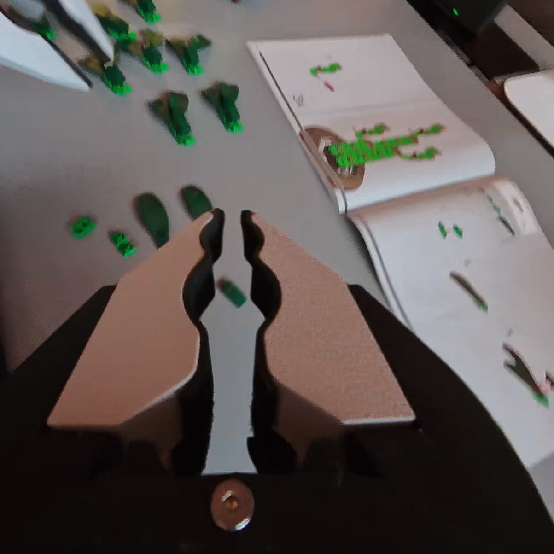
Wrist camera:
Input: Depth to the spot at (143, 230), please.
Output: 0.233 m
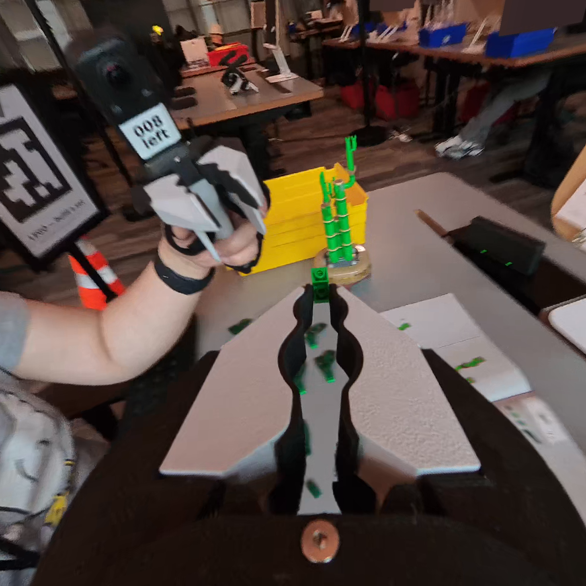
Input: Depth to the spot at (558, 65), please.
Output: 1.764 m
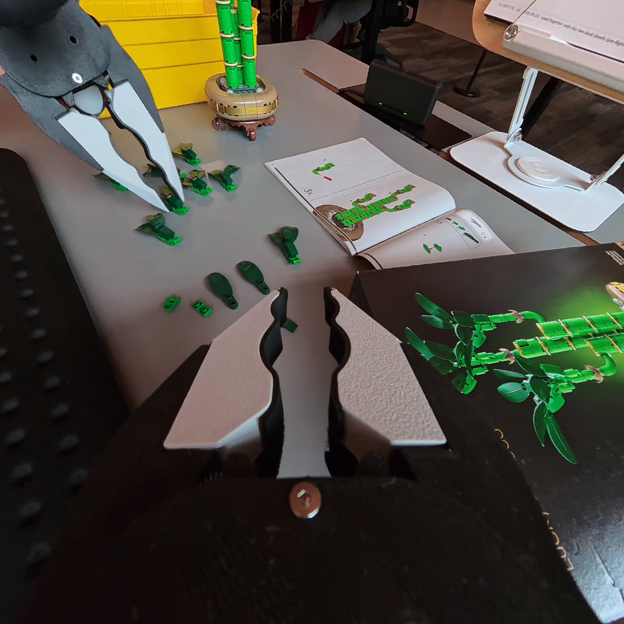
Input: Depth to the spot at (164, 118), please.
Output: 0.406 m
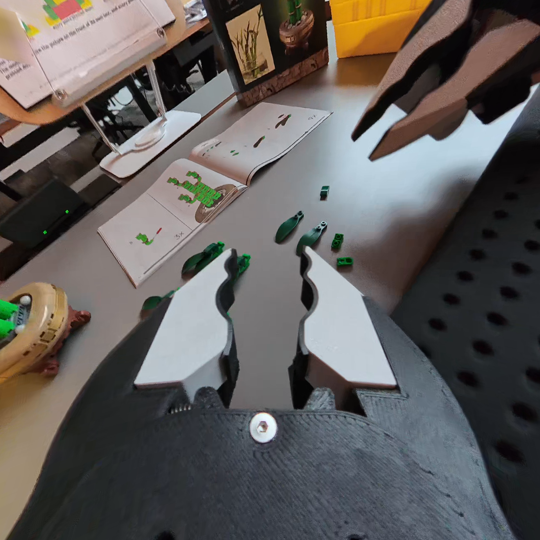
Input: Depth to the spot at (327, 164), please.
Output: 0.296 m
